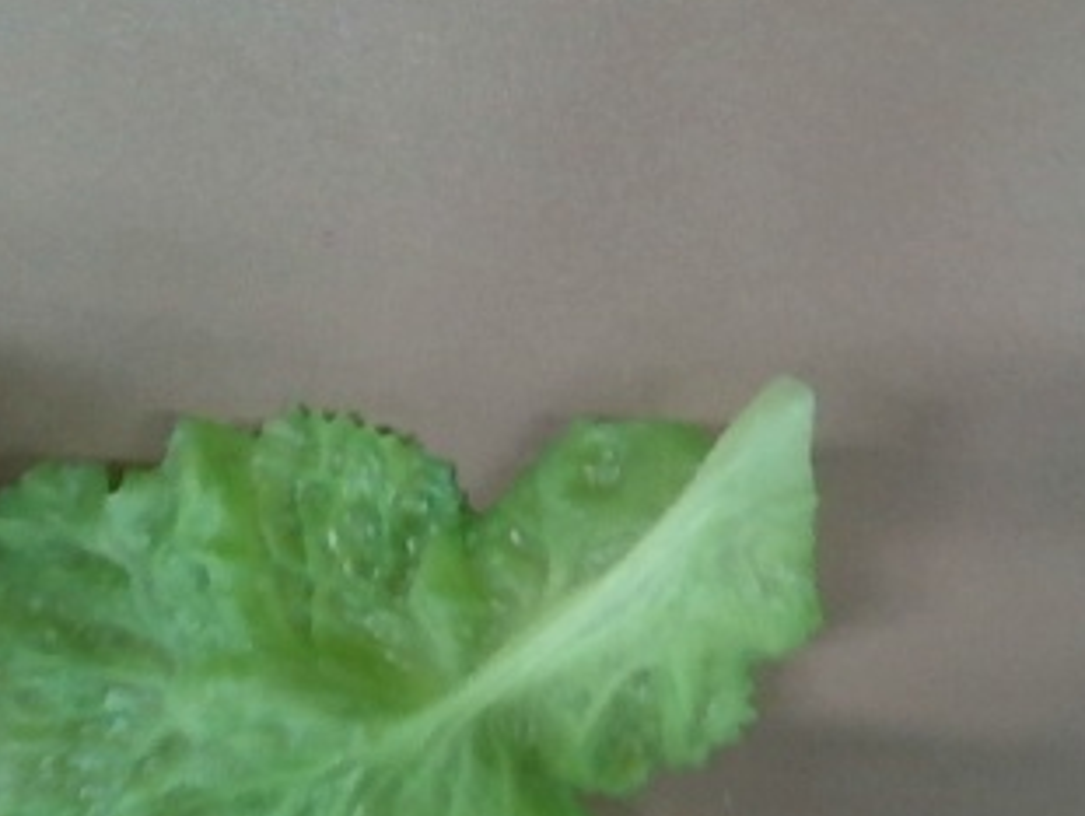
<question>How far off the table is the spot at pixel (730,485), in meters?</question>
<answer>0.044 meters</answer>
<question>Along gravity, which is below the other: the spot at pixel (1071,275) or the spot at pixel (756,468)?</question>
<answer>The spot at pixel (1071,275)</answer>
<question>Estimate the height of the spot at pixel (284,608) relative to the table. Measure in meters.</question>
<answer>0.016 meters</answer>
